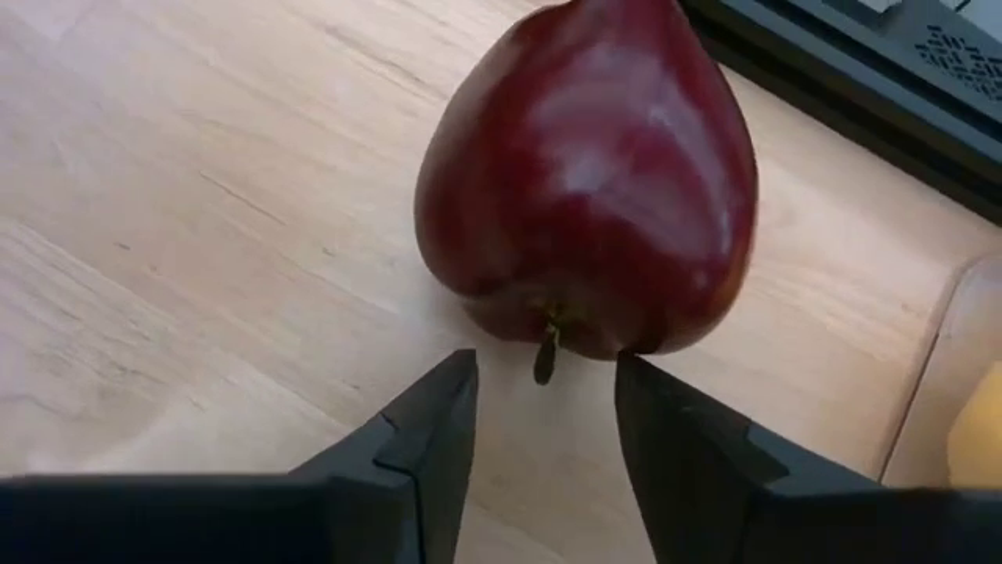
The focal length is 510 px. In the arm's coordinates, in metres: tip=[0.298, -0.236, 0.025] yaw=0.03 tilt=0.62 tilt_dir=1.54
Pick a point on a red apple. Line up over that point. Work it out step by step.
Red apple: at (587, 180)
Spot straight below the gripper: (539, 380)
Offset right in the picture: about 0.002 m
Offset up in the picture: about 0.028 m
Picture right, in the arm's axes = (cos(yaw), sin(yaw)) = (cos(0.03), sin(0.03)) = (1.000, 0.030)
Picture up, in the arm's axes = (-sin(yaw), cos(yaw)) = (-0.030, 1.000)
Move = offset right * picture right + offset up * picture up = 0.002 * (1.000, 0.030) + 0.028 * (-0.030, 1.000) = (0.001, 0.028) m
Goal = tip + move = (0.298, -0.236) + (0.001, 0.028) = (0.299, -0.208) m
Distance to move = sqrt(0.001^2 + 0.028^2) = 0.028 m
Lined up already (within 0.02 m)? 0.028 >= 0.02, so no
